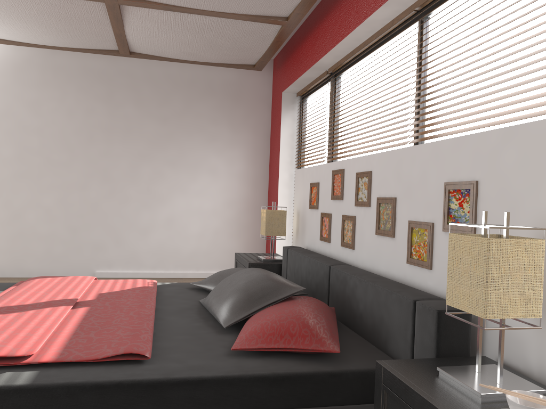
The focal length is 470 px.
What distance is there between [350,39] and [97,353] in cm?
268

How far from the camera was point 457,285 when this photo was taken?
4.40 feet

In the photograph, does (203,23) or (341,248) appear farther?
(203,23)

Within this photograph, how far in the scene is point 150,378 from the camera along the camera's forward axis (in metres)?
1.58

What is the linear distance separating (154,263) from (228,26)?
274cm

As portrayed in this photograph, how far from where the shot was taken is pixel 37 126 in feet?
16.5

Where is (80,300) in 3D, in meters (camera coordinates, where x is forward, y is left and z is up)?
(2.57, 1.05, -0.52)

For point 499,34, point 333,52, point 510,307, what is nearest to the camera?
point 510,307

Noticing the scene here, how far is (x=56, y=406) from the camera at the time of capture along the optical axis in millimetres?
1494

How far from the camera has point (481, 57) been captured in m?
2.20

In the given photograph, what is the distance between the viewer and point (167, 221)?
5352 millimetres

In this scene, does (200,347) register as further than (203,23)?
No

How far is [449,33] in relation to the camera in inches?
99.7

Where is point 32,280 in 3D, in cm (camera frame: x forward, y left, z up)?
(294, 149, -48)

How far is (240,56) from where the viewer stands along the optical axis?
473 centimetres

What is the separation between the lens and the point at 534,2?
195 cm

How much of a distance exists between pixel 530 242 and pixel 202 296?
2.06 meters

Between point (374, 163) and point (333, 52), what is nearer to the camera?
point (374, 163)

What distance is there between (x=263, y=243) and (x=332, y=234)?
251 cm

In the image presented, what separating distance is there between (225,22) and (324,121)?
1.27 m

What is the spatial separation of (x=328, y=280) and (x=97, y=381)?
1459 millimetres

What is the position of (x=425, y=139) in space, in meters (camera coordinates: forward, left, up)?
(2.59, -0.84, 0.35)

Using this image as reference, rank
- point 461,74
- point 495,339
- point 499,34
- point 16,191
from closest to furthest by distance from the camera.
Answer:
point 495,339
point 499,34
point 461,74
point 16,191
